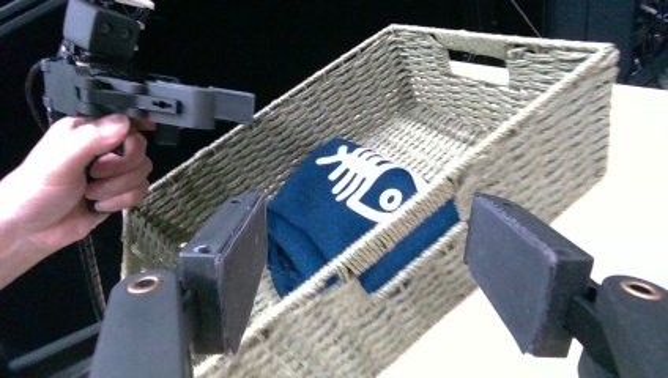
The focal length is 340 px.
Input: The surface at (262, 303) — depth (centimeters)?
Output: 33.9cm or so.
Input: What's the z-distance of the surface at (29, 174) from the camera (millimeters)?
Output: It's 262mm away.
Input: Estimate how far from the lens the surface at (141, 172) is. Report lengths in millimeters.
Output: The camera is 299mm from the surface at (141, 172).
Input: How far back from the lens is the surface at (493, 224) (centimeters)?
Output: It's about 8.5cm away.
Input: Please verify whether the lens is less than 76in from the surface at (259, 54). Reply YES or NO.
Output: YES
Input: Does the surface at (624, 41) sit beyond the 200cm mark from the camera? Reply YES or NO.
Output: NO
